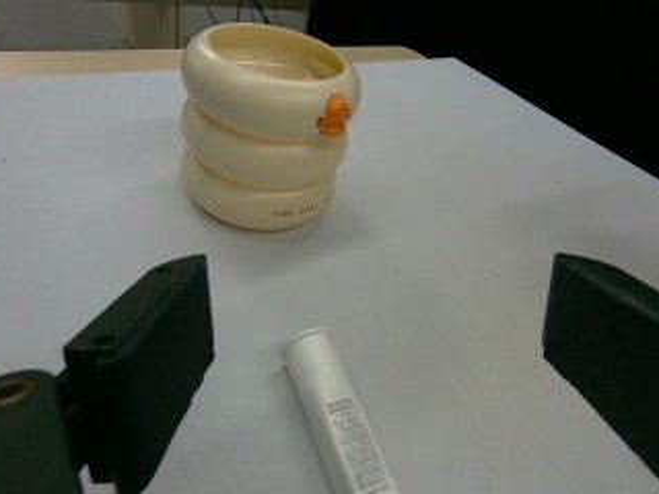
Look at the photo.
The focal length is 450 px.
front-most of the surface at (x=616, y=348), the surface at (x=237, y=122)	surface at (x=616, y=348)
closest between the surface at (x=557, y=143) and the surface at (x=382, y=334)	surface at (x=382, y=334)
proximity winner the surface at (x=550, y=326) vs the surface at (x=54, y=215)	surface at (x=550, y=326)
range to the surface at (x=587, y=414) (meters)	0.248
